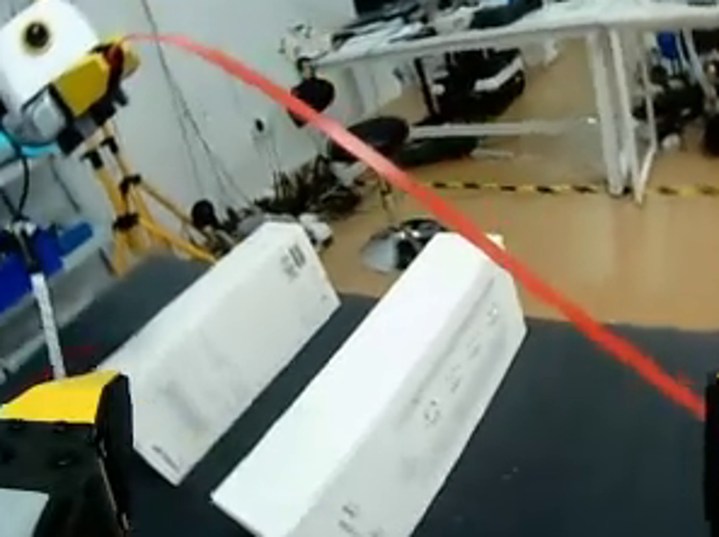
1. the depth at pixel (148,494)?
Somewhere near 0.435 meters.
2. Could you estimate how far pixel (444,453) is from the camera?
Approximately 0.352 meters.
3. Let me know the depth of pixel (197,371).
Somewhere near 0.451 meters.
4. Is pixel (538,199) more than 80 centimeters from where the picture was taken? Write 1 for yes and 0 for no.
1
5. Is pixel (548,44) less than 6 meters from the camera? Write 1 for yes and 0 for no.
1
